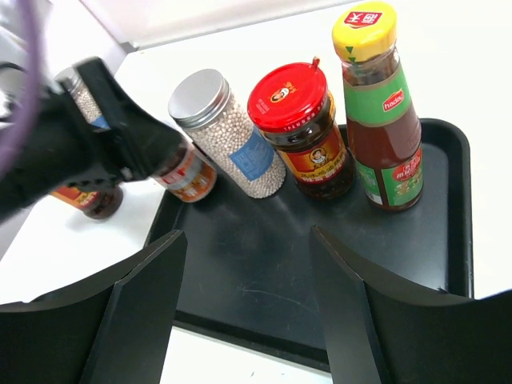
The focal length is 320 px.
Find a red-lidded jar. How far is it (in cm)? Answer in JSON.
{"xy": [292, 108], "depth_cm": 23.2}
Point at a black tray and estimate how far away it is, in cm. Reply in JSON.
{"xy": [248, 295], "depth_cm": 32.5}
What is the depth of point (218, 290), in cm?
34.3
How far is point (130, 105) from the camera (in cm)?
26.5
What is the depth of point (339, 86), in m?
0.406
